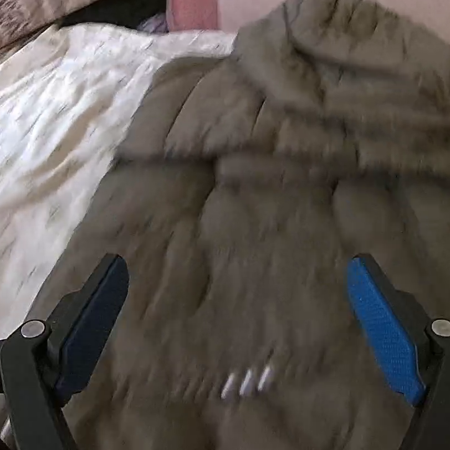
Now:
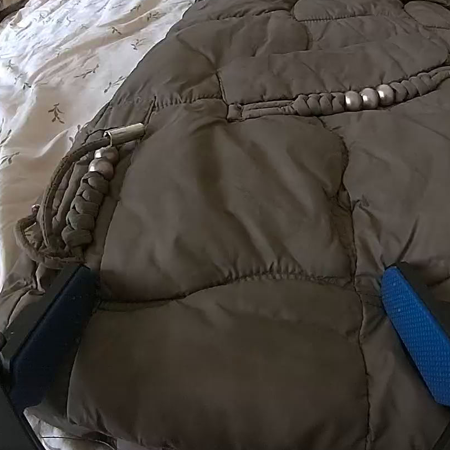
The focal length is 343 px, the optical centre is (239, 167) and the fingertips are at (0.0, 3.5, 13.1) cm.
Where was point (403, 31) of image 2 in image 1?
[314, 272]
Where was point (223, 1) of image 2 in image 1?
[129, 194]
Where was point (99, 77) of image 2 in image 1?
[14, 262]
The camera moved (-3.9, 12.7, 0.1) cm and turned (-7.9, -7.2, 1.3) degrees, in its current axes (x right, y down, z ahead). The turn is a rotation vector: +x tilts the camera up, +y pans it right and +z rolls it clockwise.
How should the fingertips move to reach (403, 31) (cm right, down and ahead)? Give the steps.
In image 1: (314, 272)
Lens distortion: too large to triangulate
Estimated depth ≈ 20.4 cm
Right of the camera ≈ 11.4 cm
Down from the camera ≈ -9.4 cm
From the fingertips = (right, down, depth) − fingertips = (11.4, -9.4, 20.4) − (0.0, 3.5, 13.1) = (11.4, -12.9, 7.3) cm
Is that point where the fingertips would close? no
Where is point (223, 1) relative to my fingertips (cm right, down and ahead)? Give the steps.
In image 1: (129, 194)
Lens distortion: too large to triangulate
Estimated depth ≈ 26.7 cm
Right of the camera ≈ -1.4 cm
Down from the camera ≈ -14.1 cm
From the fingertips = (right, down, depth) − fingertips = (-1.4, -14.1, 26.7) − (0.0, 3.5, 13.1) = (-1.4, -17.6, 13.6) cm
Is that point where the fingertips would close? no
